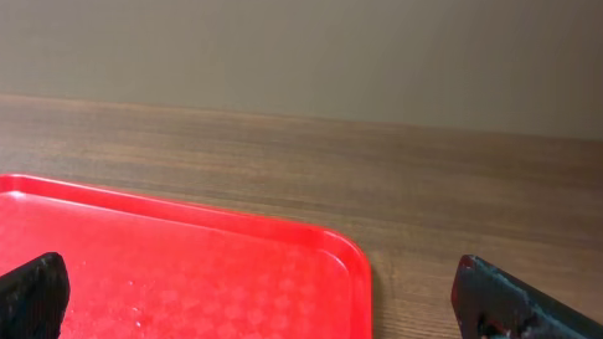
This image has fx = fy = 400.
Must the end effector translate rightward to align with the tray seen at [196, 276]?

nope

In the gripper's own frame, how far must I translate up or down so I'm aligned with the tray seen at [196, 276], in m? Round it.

down 0.18m

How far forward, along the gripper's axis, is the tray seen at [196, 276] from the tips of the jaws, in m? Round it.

0.18m

